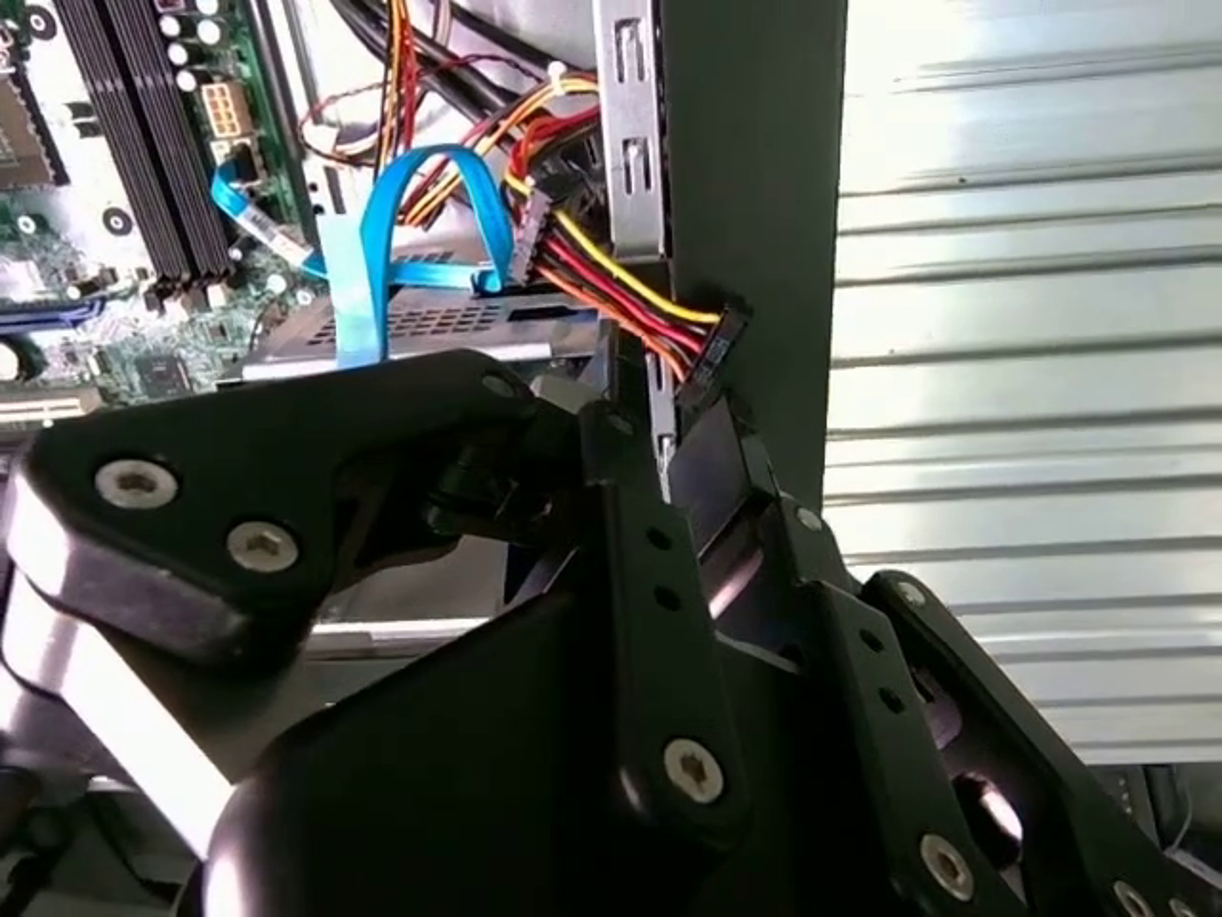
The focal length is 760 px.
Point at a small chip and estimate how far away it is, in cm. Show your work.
Pixel: (163, 373)
Opposite edges: (138, 376), (188, 376)
Size in the image = 188 - 138 = 50 px
Actual size ≈ 2.4 cm
Distance from the camera = focal length × actual size / size in the image = 760 × 2.4 / 50 = 36.5 cm
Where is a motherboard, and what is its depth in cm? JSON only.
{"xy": [138, 297], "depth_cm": 34.0}
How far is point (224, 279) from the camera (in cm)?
32.3
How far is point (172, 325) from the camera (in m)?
0.345
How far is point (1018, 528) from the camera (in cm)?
40.6
